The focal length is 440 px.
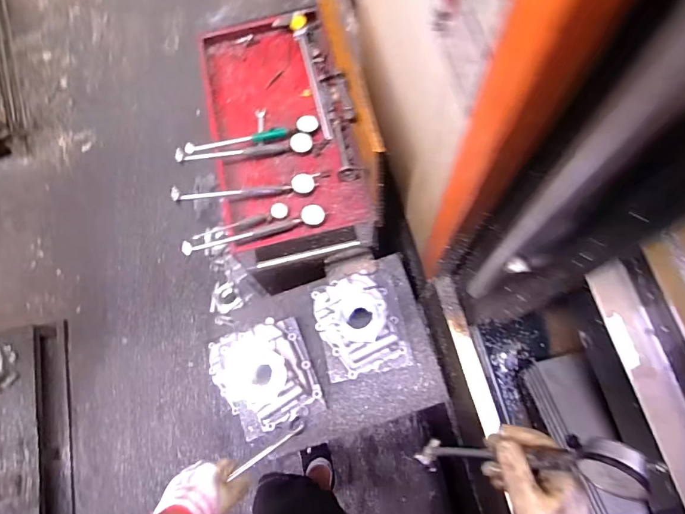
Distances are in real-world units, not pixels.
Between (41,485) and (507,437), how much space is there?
1.594 meters

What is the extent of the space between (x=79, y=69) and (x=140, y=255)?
1.003 m

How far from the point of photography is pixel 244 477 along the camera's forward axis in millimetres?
703

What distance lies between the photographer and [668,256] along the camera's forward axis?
0.823m

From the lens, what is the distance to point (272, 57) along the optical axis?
1.260 metres

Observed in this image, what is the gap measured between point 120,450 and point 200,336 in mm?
473

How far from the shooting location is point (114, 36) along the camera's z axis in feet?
6.961

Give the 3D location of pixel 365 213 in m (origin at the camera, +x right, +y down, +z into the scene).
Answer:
(0.058, -0.107, 1.104)

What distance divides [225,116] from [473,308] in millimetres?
817

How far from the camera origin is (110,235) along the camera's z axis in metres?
1.825

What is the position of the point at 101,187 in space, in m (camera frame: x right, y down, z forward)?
(-1.029, -0.294, 1.902)

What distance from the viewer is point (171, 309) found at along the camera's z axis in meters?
1.742

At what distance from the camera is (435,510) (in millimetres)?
1371

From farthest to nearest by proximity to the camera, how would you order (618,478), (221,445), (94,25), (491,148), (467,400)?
(94,25)
(221,445)
(467,400)
(491,148)
(618,478)

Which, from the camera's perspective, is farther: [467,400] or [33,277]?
[33,277]

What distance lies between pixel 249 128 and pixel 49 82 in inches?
57.79

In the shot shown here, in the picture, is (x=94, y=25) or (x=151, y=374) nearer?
(x=151, y=374)

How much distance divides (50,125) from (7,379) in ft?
3.702

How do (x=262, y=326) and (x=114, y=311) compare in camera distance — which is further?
(x=114, y=311)

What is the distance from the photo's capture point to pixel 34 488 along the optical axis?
55.57 inches

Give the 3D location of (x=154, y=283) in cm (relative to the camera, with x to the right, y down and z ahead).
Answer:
(-75.0, 10.7, 176.6)

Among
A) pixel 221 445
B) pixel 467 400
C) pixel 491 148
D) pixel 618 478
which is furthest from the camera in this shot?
pixel 221 445

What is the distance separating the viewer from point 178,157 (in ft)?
3.523
